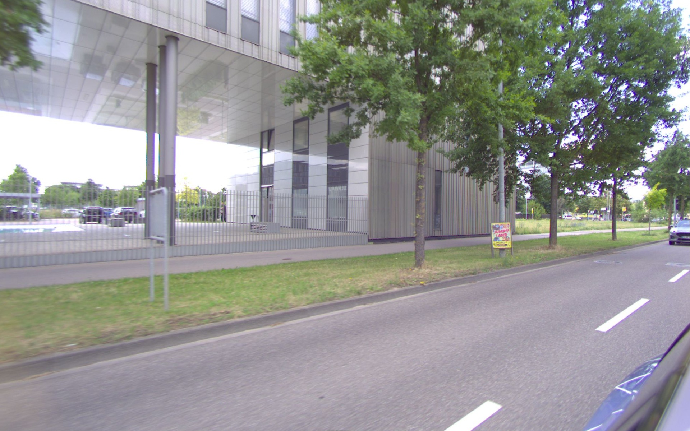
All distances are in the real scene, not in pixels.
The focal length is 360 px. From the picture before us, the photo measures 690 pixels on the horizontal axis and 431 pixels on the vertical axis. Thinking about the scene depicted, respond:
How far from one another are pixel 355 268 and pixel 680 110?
13.8 m

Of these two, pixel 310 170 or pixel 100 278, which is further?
pixel 310 170

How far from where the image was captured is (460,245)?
59.7 ft

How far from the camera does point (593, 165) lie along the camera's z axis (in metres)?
18.7

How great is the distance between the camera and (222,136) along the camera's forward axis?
28415mm

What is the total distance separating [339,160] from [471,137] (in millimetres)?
6853

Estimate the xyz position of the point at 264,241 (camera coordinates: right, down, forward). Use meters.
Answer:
(-2.97, 1.13, 13.96)

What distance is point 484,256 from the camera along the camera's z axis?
1318 cm

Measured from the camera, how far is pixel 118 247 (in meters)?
11.3

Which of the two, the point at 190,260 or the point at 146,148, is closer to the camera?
the point at 190,260

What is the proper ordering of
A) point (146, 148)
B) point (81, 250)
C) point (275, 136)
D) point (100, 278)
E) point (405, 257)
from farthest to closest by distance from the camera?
1. point (275, 136)
2. point (146, 148)
3. point (405, 257)
4. point (81, 250)
5. point (100, 278)

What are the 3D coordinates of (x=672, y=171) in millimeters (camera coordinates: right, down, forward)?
(31775, -3714, 34098)

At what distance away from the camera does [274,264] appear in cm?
1052

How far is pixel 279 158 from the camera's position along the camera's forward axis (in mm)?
24191

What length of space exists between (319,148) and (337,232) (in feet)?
17.0

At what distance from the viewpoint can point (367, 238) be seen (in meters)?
17.6

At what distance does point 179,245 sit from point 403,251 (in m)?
8.37

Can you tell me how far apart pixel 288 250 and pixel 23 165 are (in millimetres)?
76964

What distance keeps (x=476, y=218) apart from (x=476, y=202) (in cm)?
109

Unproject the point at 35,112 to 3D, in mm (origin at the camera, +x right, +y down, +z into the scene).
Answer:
(-18783, -5841, 21942)

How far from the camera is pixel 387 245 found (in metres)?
17.0

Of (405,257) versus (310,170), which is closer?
(405,257)

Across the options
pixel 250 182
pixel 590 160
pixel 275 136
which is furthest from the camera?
pixel 250 182
